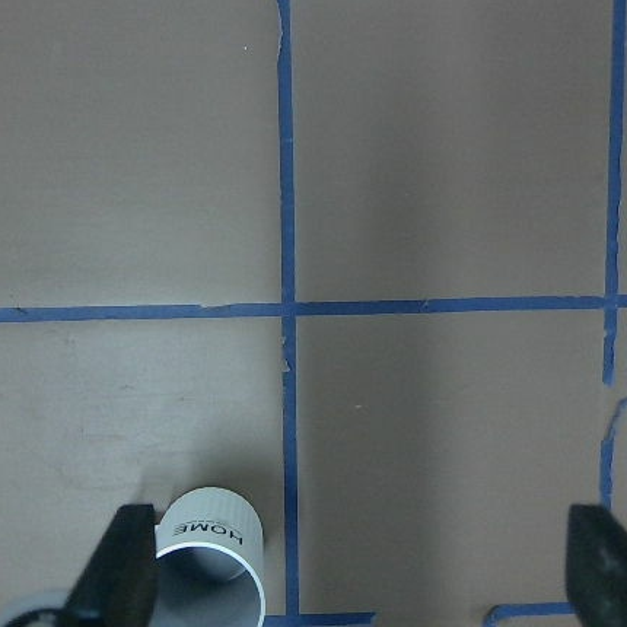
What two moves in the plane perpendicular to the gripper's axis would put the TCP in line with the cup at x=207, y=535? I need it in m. left: 0.074, then down: 0.133
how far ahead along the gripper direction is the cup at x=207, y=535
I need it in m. 0.256
